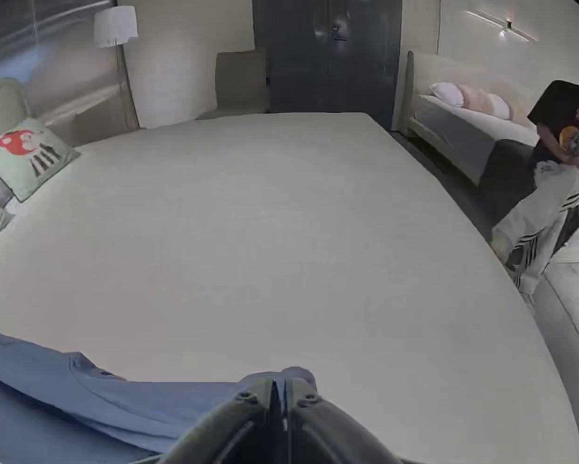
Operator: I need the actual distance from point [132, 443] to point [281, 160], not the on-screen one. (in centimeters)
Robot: 70.3 centimeters
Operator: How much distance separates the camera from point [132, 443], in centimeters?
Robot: 17.2 centimeters
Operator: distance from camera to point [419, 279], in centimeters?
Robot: 38.0 centimeters
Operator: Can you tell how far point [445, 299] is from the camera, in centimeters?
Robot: 34.8 centimeters
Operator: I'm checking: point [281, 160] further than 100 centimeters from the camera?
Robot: no
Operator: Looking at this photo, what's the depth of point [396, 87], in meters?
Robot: 2.489 meters
